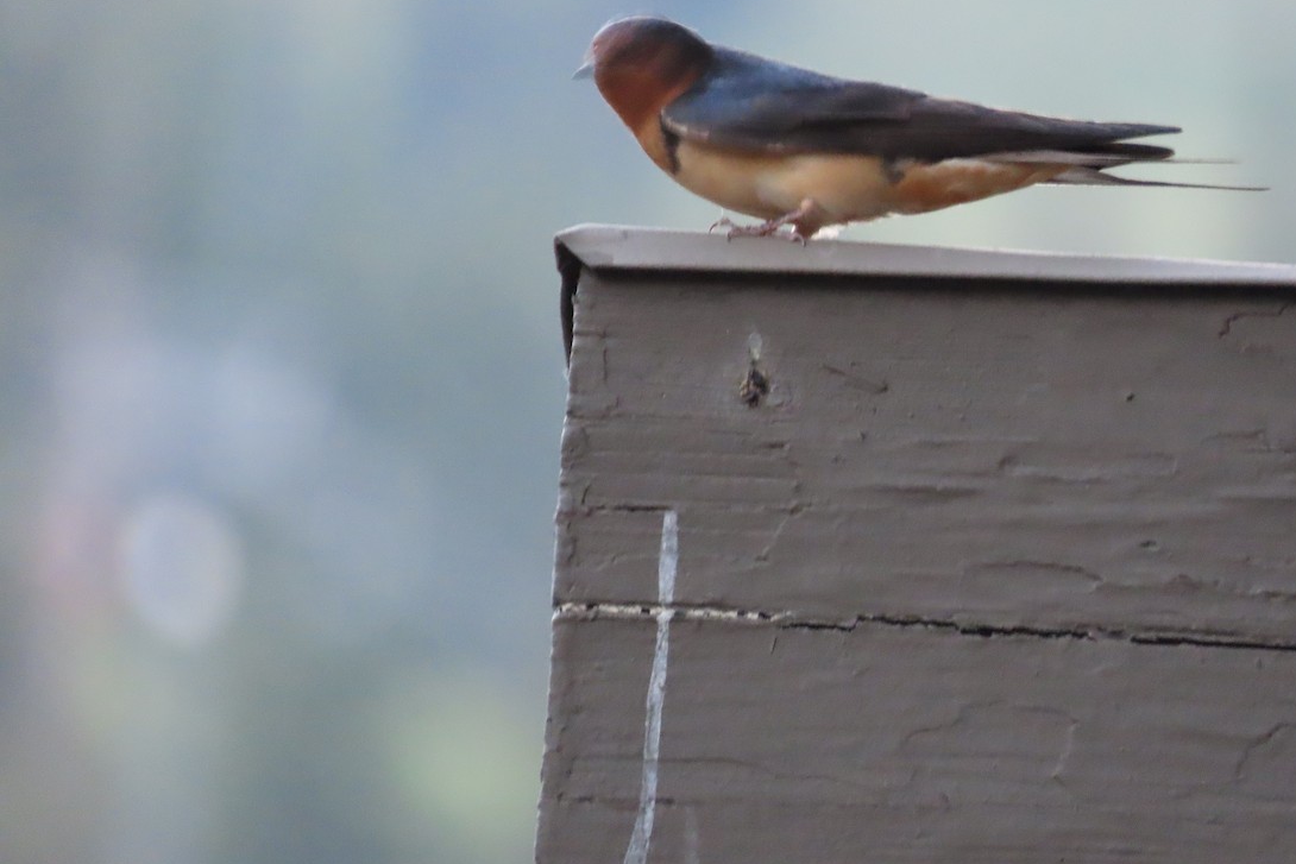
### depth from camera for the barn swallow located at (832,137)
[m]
0.541 metres.

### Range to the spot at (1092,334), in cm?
45.0 centimetres.

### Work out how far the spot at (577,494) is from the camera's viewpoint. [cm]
44.9 centimetres.

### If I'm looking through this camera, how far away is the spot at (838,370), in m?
0.452 metres.

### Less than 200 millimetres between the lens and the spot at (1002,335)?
No.

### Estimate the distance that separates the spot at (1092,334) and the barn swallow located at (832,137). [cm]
11.1 centimetres.

